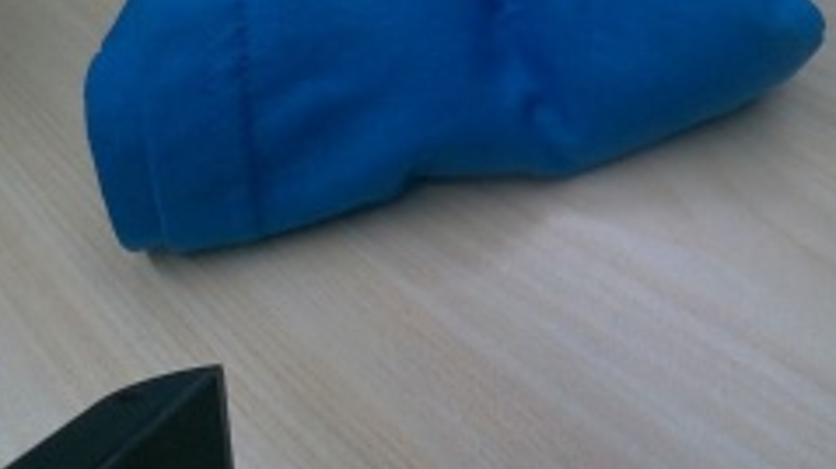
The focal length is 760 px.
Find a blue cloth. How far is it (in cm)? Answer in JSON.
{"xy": [351, 54], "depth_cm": 15.0}
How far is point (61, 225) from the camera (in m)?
0.18
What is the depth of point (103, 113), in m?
0.15
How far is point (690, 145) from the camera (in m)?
0.18
